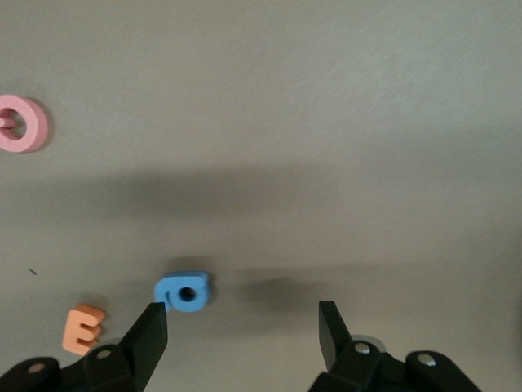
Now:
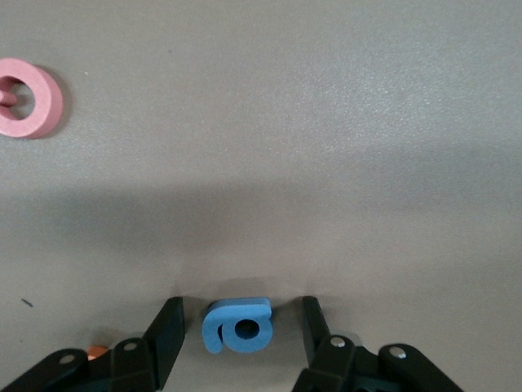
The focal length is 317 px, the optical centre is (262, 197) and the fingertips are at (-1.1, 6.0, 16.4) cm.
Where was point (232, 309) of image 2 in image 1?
[176, 279]
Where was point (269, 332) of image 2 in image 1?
[204, 297]
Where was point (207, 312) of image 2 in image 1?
[158, 281]
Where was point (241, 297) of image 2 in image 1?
[186, 271]
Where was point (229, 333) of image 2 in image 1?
[175, 297]
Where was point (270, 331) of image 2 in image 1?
[205, 296]
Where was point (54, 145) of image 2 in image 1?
[45, 156]
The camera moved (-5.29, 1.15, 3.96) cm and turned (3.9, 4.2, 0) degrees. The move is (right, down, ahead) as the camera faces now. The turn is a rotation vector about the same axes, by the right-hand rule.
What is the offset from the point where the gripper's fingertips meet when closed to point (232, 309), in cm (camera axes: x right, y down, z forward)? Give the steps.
Same point in image 1: (176, 279)
Lens distortion: small
With the camera's turn undone = (176, 279) rotated by (-3.9, -4.2, 0) degrees = (148, 305)
Shift in x = 148 − 232 = -84 px
Pixels from centre = 148 − 262 = -114 px
Depth = (focal length × move right − pixels from centre × move ahead) ÷ shift = (317 × (-5.29) − (-114) × 3.96) ÷ (-84) = (-1676.93 − (-451.44)) ÷ (-84) = -1225.49 ÷ (-84) = 14.6 cm
Right of the camera = (x − centre x) × depth ÷ focal length = (232 − 262) × 14.6 ÷ 317 = -1.4 cm
Down from the camera = (y − centre y) × depth ÷ focal length = (309 − 197) × 14.6 ÷ 317 = 5.2 cm
Offset = (right, down, depth) − fingertips = (-1.4, 5.2, 14.6) − (-1.1, 6.0, 16.4) = (-0.3, -0.8, -1.8) cm
Is that point where the fingertips would close? yes
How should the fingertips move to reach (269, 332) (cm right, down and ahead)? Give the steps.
Same point in image 1: (204, 297)
Lens distortion: small
With the camera's turn undone = (204, 297) rotated by (-3.9, -4.2, 0) degrees = (178, 323)
Shift in x = 178 − 269 = -91 px
Pixels from centre = 178 − 262 = -84 px
Depth = (focal length × move right − pixels from centre × move ahead) ÷ shift = (317 × (-5.29) − (-84) × 3.96) ÷ (-91) = (-1676.93 − (-332.64)) ÷ (-91) = -1344.29 ÷ (-91) = 14.8 cm
Right of the camera = (x − centre x) × depth ÷ focal length = (269 − 262) × 14.8 ÷ 317 = 0.3 cm
Down from the camera = (y − centre y) × depth ÷ focal length = (332 − 197) × 14.8 ÷ 317 = 6.3 cm
Offset = (right, down, depth) − fingertips = (0.3, 6.3, 14.8) − (-1.1, 6.0, 16.4) = (1.4, 0.3, -1.6) cm
Is that point where the fingertips would close? yes
